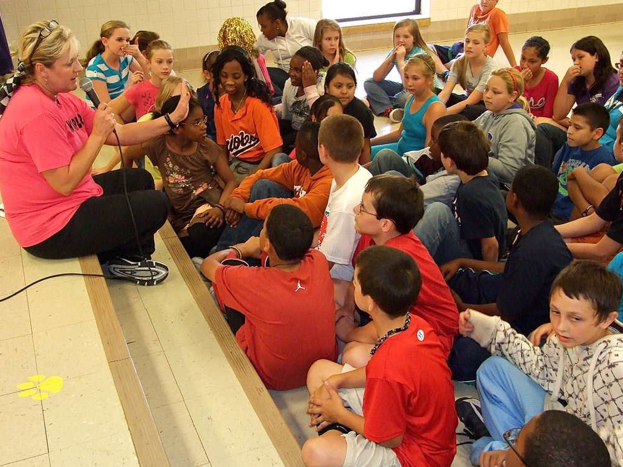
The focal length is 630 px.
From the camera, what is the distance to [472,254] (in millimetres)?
2889

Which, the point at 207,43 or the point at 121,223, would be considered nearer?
the point at 121,223

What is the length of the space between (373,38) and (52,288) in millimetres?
6173

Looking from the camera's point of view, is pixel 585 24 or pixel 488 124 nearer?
pixel 488 124

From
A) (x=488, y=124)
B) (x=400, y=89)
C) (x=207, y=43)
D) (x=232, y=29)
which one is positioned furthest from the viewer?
(x=207, y=43)

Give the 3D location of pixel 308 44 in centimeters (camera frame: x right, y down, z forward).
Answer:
(-3, -160, 531)

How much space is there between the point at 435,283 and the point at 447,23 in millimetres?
6597

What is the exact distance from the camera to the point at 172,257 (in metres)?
3.16

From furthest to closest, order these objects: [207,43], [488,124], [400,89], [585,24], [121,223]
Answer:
[585,24]
[207,43]
[400,89]
[488,124]
[121,223]

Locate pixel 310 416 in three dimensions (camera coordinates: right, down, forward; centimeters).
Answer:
(0, 67, 233)

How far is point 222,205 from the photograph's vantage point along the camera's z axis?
332 cm

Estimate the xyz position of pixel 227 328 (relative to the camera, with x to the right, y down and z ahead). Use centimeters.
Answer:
(-35, 39, 260)

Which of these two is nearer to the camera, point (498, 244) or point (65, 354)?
point (65, 354)

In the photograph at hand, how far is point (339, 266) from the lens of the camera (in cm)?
265

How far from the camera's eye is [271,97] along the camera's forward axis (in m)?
3.76

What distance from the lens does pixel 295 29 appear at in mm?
5308

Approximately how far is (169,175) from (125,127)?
1.37 feet

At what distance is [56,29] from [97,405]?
4.96 feet

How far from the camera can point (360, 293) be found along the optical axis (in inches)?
78.6

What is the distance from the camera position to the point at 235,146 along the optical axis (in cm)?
381

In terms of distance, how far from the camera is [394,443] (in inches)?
75.6

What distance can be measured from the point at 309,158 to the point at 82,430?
5.42ft

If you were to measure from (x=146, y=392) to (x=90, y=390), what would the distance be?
1.02 feet
